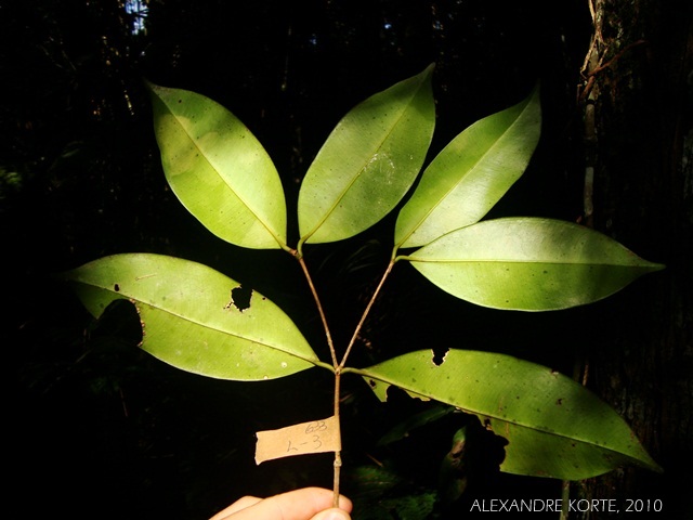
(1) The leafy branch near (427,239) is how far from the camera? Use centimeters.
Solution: Around 18.7 centimeters
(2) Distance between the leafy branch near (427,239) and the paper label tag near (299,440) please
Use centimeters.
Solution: Around 7.8 centimeters
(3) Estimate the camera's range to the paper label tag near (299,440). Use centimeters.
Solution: Around 17.2 centimeters
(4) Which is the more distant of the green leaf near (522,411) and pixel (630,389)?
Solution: Pixel (630,389)
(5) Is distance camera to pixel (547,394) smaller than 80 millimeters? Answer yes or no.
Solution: No
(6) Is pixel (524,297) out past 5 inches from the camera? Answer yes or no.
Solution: Yes
